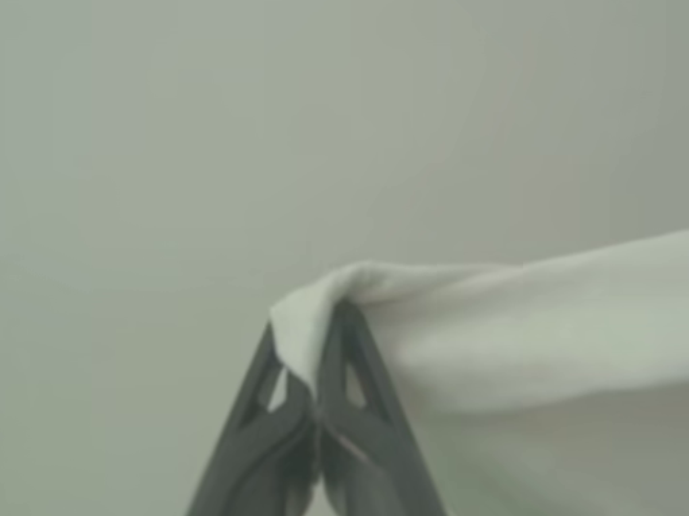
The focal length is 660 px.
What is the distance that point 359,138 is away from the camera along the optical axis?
0.494m

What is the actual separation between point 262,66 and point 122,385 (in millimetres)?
251

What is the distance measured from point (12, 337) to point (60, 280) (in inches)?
2.06

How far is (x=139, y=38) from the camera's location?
46.9 centimetres

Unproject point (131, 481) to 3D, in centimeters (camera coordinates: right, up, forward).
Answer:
(-15.1, -15.8, 46.2)

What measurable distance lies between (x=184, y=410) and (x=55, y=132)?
8.45 inches

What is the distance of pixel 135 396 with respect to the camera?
1.544 feet

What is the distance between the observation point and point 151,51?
470 mm

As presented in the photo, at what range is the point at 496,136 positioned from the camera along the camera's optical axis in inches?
20.11

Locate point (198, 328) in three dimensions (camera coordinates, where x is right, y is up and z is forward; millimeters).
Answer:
(-106, -51, 479)

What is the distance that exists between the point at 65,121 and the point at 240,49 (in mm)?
133

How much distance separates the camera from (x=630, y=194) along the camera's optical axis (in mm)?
511

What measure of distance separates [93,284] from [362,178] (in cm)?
20.9

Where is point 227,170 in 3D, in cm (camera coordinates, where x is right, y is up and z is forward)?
(-8.5, 6.3, 48.1)

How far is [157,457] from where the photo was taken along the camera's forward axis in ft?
1.527

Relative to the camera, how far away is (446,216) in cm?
49.9

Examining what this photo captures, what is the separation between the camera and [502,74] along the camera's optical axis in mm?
515

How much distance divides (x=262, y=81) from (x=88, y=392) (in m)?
0.256
